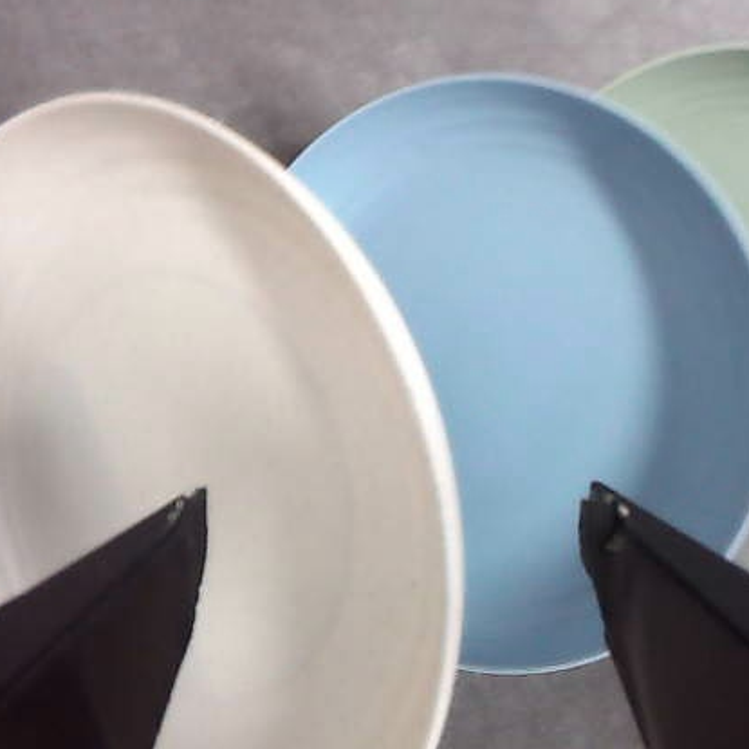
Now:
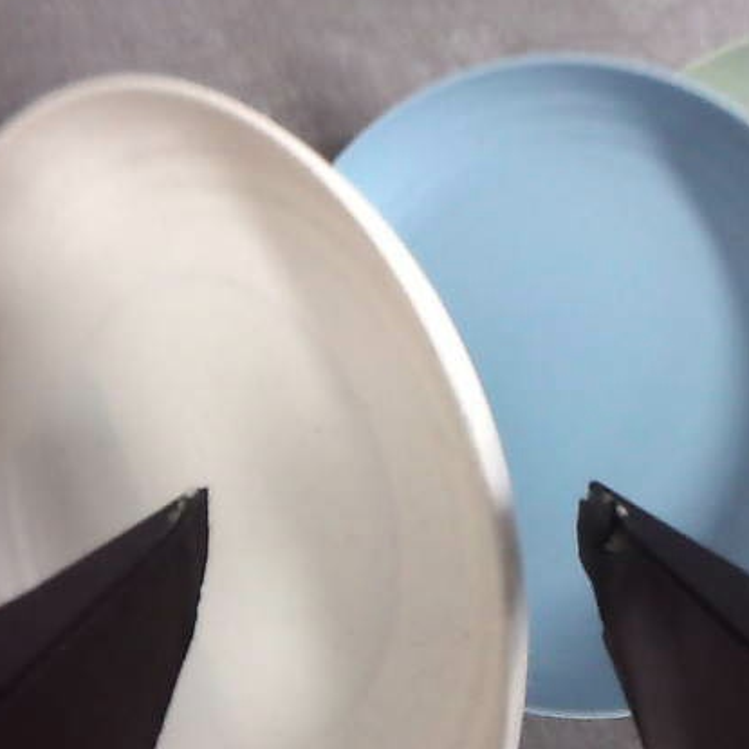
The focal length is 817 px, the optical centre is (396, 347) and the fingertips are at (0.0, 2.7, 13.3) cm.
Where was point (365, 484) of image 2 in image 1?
[324, 455]
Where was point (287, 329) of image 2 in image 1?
[251, 320]
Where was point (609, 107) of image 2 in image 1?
[538, 123]
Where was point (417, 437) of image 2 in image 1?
[370, 420]
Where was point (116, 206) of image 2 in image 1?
[94, 208]
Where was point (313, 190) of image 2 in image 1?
[275, 196]
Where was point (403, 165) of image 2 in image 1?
[353, 170]
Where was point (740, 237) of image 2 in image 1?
[654, 244]
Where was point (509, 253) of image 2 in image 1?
[451, 252]
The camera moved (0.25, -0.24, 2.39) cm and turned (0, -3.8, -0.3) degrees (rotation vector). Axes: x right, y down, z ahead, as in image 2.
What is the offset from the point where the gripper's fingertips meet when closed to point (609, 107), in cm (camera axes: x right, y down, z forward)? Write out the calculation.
Same point in image 1: (538, 123)
Lens distortion: small
Corrected for the turn = (538, 123) rotated by (0, 3.8, 0.3) degrees = (596, 121)
Shift in y = 121 - 107 = 14 px
Pixels from centre = 121 - 347 = -226 px
Depth = (focal length × move down - pixels from centre × move ahead) / shift = (817 × (-0.24) - (-226) × 2.39) / 14 = (-196.08 - (-540.14)) / 14 = 344.06 / 14 = 24.6 cm
Right of the camera = (x - centre x) × depth / focal length = (609 - 396) × 24.6 / 817 = 6.4 cm
Down from the camera = (y - centre y) × depth / focal length = (107 - 347) × 24.6 / 817 = -7.2 cm
From the fingertips = (right, down, depth) - fingertips = (6.4, -7.2, 24.6) - (0.0, 2.7, 13.3) = (6.4, -9.9, 11.3) cm
Would the fingertips close on that exact spot? no
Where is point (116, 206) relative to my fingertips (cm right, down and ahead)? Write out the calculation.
Same point in image 1: (94, 208)
Lens distortion: small
Corrected for the turn = (94, 208) rotated by (0, 3.8, 0.3) degrees = (155, 210)
Shift in x = 155 - 116 = 39 px
Pixels from centre = 155 - 396 = -241 px
Depth = (focal length × move right - pixels from centre × move ahead) / shift = (817 × 0.25 - (-241) × 2.39) / 39 = (204.25 - (-575.99)) / 39 = 780.24 / 39 = 20.0 cm
Right of the camera = (x - centre x) × depth / focal length = (116 - 396) × 20.0 / 817 = -6.9 cm
Down from the camera = (y - centre y) × depth / focal length = (206 - 347) × 20.0 / 817 = -3.5 cm
From the fingertips = (right, down, depth) - fingertips = (-6.9, -3.5, 20.0) - (0.0, 2.7, 13.3) = (-6.9, -6.2, 6.7) cm
Would the fingertips close on that exact spot? no
